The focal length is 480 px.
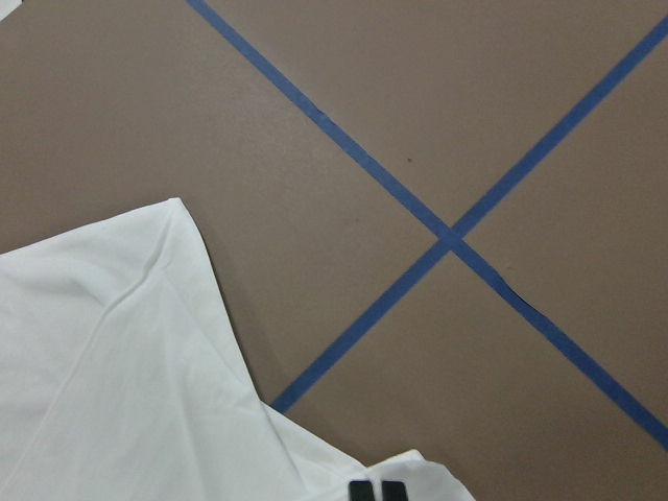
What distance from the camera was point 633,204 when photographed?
300mm

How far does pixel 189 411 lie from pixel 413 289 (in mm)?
159

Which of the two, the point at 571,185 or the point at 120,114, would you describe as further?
the point at 120,114

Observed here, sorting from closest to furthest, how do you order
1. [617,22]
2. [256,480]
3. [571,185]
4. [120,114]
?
[256,480] < [571,185] < [617,22] < [120,114]

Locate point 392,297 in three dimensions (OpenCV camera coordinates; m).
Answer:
(0.037, 0.031, 0.306)

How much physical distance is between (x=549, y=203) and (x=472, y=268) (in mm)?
66

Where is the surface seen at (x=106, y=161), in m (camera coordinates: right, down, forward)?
(-0.172, -0.066, 0.364)

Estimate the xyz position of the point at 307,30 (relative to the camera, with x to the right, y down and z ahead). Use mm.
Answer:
(-21, -167, 370)

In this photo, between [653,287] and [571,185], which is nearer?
[653,287]

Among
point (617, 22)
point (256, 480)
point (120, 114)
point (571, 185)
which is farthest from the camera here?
point (120, 114)

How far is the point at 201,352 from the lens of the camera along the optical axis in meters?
0.305

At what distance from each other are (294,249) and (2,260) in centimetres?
21.7

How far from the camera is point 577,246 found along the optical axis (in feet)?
0.978

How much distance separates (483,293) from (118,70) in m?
0.327

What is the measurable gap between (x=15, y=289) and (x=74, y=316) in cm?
5.4

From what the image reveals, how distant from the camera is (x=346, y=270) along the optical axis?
1.033ft

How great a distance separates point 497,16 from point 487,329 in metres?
0.226

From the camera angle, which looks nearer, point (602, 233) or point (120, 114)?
point (602, 233)

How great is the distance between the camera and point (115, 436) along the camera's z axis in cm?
30.4

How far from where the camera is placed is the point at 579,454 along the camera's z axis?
26.8cm

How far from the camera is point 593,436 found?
269mm

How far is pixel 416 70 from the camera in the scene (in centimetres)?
34.7

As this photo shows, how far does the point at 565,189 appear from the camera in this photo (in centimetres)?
30.9
